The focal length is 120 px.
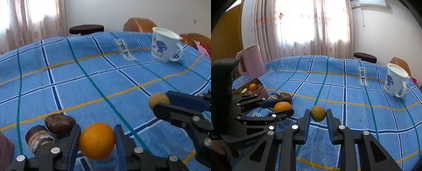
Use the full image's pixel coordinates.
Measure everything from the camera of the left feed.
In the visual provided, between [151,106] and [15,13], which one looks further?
[15,13]

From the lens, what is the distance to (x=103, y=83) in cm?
23.6

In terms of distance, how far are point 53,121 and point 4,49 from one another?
1222mm

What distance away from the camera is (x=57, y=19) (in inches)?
67.80

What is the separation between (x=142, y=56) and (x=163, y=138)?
282 mm

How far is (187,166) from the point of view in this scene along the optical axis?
0.100 m

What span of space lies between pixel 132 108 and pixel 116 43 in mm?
242

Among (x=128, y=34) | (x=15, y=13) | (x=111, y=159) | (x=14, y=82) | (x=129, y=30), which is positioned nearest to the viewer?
(x=111, y=159)

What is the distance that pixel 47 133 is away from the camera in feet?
0.383

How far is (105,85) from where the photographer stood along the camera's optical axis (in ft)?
0.765

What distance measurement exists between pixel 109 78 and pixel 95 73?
0.121 ft

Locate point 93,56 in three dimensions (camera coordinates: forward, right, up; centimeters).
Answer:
(32.7, -3.2, 8.2)

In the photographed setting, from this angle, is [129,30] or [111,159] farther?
[129,30]

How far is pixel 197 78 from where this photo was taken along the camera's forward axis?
27.8cm

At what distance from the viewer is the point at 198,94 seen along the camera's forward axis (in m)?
0.224

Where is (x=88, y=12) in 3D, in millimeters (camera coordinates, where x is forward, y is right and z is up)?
(2053, -306, 1499)

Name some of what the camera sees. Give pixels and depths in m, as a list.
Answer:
- pink tin [2, 146]: 0.090 m
- blue checked tablecloth [81, 86]: 0.228 m

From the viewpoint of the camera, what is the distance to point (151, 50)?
1.238 feet
